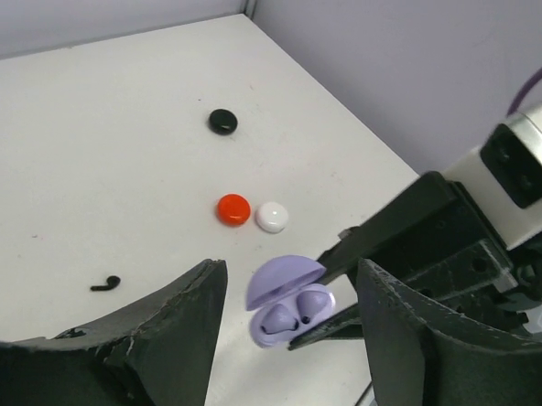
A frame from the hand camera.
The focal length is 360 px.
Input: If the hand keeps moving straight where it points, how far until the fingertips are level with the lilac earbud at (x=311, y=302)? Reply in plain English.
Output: Close to 0.3 inches.
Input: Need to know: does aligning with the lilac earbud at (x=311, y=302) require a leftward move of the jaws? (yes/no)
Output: No.
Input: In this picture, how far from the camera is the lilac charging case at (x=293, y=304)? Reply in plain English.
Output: 7.4 inches, roughly.
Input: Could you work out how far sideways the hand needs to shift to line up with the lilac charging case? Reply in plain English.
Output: From here, 0.1 inches to the right.
